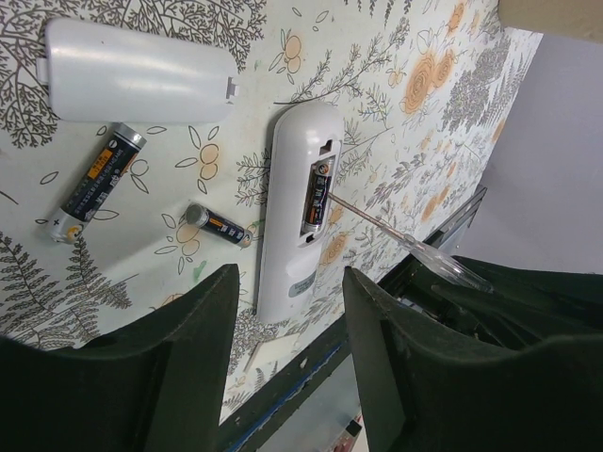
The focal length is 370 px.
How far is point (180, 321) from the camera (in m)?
0.087
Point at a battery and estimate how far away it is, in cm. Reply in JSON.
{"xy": [72, 217], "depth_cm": 11.4}
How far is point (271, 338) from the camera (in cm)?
28.7
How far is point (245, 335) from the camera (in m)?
0.254
